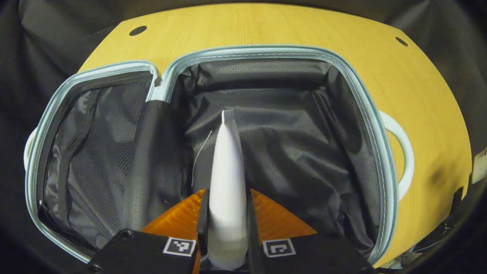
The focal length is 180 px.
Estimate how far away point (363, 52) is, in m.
0.307
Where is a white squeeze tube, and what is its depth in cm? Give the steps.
Location: (226, 184)
Edge pixels: (207, 190), (246, 189)
Apparent size = √((246 - 207)² + (190 - 189)²) = 39 px
True size ≈ 2.5 cm
Depth = focal length × true size / apparent size = 180 × 2.5 / 39 = 11.5 cm
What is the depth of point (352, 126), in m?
0.168
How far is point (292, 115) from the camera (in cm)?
21.9
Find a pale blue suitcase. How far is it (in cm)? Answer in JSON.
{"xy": [379, 151], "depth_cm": 12.6}
